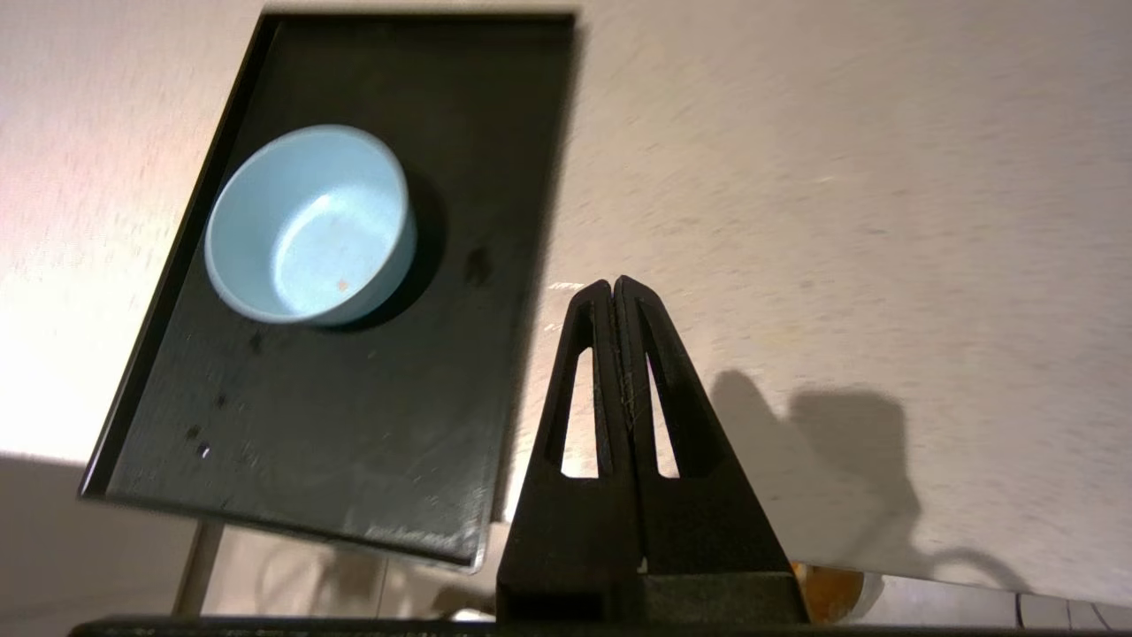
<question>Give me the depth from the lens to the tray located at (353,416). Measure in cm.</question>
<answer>33.2 centimeters, roughly.</answer>
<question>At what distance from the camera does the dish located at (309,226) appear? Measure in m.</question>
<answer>About 0.378 meters.</answer>
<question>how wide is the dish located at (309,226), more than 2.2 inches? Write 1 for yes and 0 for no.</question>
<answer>1</answer>
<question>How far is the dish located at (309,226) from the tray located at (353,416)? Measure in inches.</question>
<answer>approx 5.4 inches</answer>
